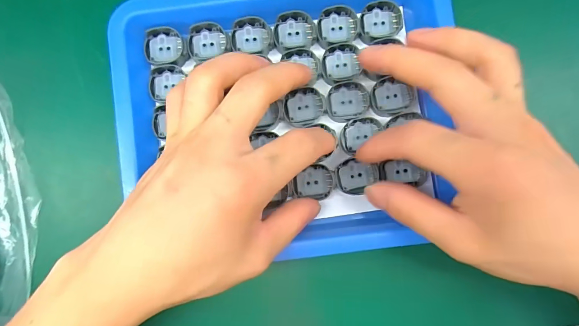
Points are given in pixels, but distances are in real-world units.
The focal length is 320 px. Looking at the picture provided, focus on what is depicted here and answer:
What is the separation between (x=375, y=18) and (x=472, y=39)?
2.95 inches

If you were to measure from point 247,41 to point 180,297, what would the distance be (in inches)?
6.43

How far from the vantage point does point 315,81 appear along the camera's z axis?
219 mm

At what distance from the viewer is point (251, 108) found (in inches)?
6.18

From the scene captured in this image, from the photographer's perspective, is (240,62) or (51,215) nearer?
(240,62)

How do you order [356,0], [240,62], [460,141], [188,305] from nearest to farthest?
[460,141], [240,62], [356,0], [188,305]

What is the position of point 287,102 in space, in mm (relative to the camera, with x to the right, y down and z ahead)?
(-1, -41, 217)

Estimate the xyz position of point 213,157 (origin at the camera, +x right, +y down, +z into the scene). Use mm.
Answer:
(-34, -3, 143)

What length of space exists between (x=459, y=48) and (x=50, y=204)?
0.892 ft

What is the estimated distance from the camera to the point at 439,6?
205 millimetres

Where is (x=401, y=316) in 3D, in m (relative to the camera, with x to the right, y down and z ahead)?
(0.088, 0.121, 0.251)

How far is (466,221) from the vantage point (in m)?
0.152

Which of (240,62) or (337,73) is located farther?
(337,73)

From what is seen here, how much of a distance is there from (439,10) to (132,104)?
0.670ft

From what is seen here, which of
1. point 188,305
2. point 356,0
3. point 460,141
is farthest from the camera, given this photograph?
point 188,305

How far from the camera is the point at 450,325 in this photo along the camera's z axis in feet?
0.763

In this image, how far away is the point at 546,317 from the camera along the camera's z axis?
0.660 ft

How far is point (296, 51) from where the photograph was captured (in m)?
0.219

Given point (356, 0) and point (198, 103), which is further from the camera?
point (356, 0)

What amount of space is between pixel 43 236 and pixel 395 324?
264mm

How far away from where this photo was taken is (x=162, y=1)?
0.690 feet

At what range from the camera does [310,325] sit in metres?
0.264

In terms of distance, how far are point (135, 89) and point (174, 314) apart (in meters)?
0.171
